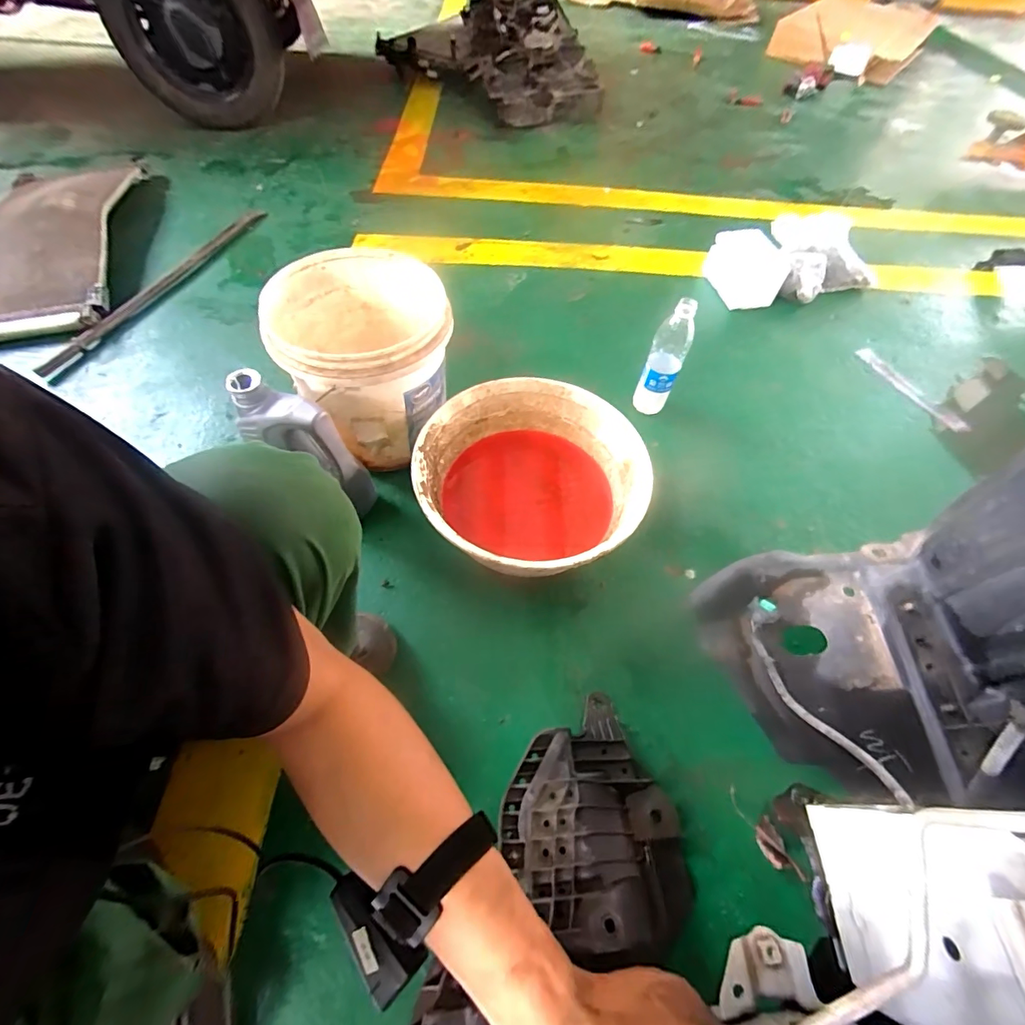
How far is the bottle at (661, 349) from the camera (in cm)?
84.1
